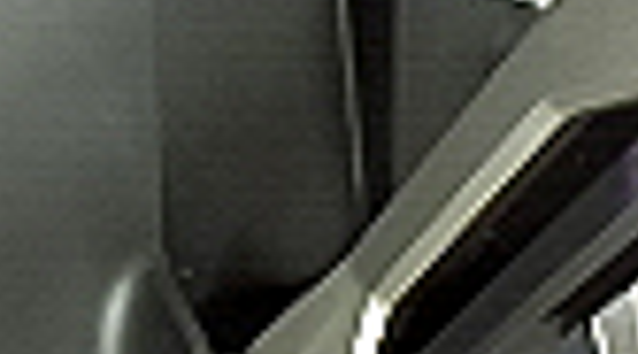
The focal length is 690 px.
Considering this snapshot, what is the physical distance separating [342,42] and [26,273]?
28.1 cm

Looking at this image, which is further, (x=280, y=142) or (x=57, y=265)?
(x=280, y=142)

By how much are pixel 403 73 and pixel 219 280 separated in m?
0.197

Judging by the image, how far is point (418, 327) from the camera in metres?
0.300

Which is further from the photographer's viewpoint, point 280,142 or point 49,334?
point 280,142

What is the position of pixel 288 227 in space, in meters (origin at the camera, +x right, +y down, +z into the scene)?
(-0.022, 0.035, 0.482)

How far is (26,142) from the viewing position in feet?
1.054

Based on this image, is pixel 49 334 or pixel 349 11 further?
pixel 349 11

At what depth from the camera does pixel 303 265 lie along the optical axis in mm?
497

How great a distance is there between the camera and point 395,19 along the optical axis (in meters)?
0.495

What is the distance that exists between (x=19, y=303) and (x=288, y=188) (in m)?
0.204

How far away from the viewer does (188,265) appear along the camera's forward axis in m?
0.428

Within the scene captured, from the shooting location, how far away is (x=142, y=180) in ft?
1.195

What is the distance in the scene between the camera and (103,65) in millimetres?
346

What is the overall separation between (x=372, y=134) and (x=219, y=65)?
0.435 ft

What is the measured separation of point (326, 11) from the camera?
498mm

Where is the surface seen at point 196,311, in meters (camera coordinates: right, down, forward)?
(-0.078, 0.086, 0.434)

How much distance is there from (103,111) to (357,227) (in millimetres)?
239

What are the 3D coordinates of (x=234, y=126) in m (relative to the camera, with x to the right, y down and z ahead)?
(-0.054, -0.032, 0.447)

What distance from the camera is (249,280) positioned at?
46.3cm

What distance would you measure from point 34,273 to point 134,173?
0.071 meters
